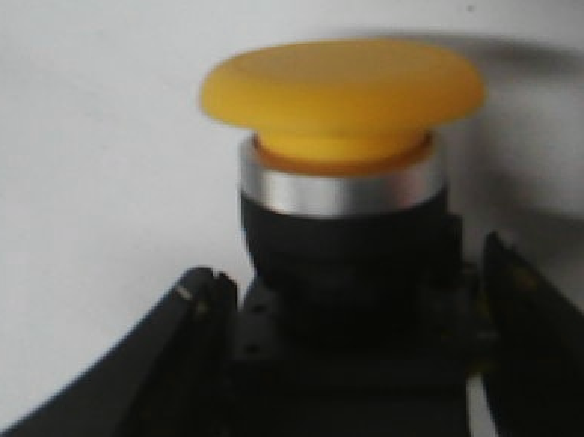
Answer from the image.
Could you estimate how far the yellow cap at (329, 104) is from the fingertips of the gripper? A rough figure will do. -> roughly 4 cm
